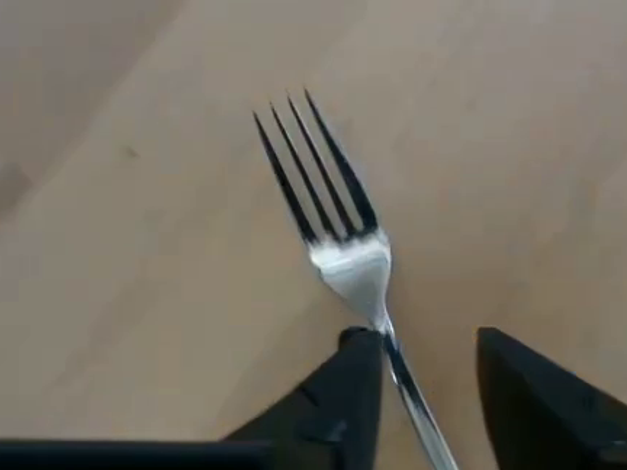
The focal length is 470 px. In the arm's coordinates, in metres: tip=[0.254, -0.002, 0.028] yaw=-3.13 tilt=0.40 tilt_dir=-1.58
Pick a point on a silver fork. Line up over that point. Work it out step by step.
Silver fork: at (356, 264)
Going straight down, the gripper lands at: (402, 331)
Error right in the image ~ -0.015 m
Error up in the image ~ 0.022 m
Image right, in the arm's axes = (cos(yaw), sin(yaw)) = (cos(-3.13), sin(-3.13)) = (-1.000, -0.012)
Image up, in the arm's axes = (-sin(yaw), cos(yaw)) = (0.012, -1.000)
Move = error right * image right + error up * image up = -0.015 * (-1.000, -0.012) + 0.022 * (0.012, -1.000) = (0.015, -0.022) m
Target = tip + move = (0.254, -0.002) + (0.015, -0.022) = (0.269, -0.024) m
Length of the move = sqrt(0.015**2 + (-0.022)**2) = 0.027 m
Lined up before moving (within 0.02 m)? 0.027 >= 0.02, so no
